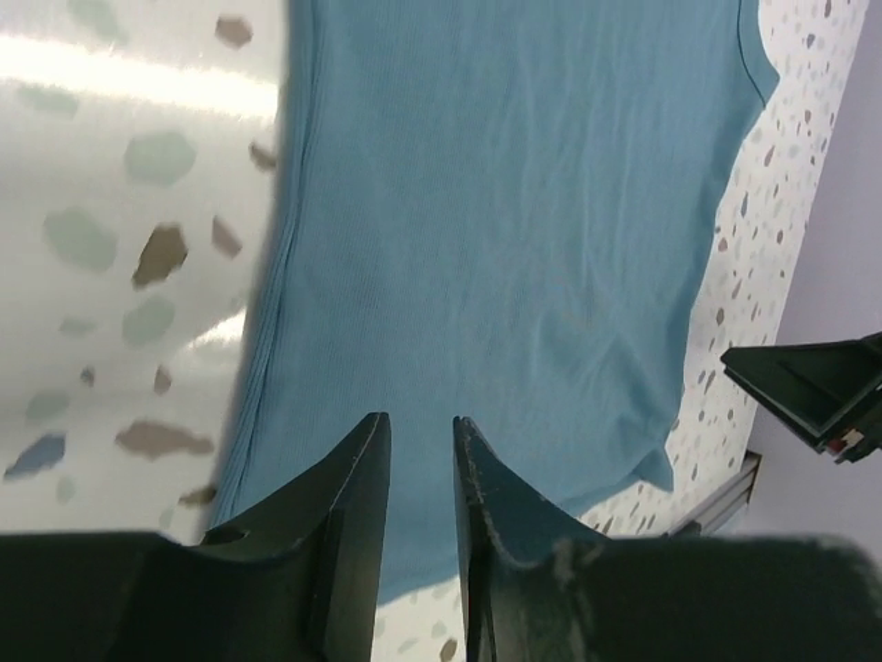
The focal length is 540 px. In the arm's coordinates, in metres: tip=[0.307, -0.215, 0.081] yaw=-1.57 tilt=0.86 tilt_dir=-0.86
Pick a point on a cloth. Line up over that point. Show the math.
Cloth: at (511, 233)
Going straight down, the gripper lands at: (297, 355)
Error right in the picture ~ 0.116 m
Error up in the picture ~ 0.035 m
Picture right, in the arm's axes = (cos(yaw), sin(yaw)) = (cos(-1.57), sin(-1.57)) = (0.001, -1.000)
Picture up, in the arm's axes = (-sin(yaw), cos(yaw)) = (1.000, 0.001)
Move = error right * picture right + error up * picture up = 0.116 * (0.001, -1.000) + 0.035 * (1.000, 0.001) = (0.035, -0.116) m
Target = tip + move = (0.307, -0.215) + (0.035, -0.116) = (0.342, -0.331) m
Length of the move = sqrt(0.035**2 + (-0.116)**2) = 0.121 m
Lined up to begin with (within 0.02 m)? 0.121 >= 0.02, so no
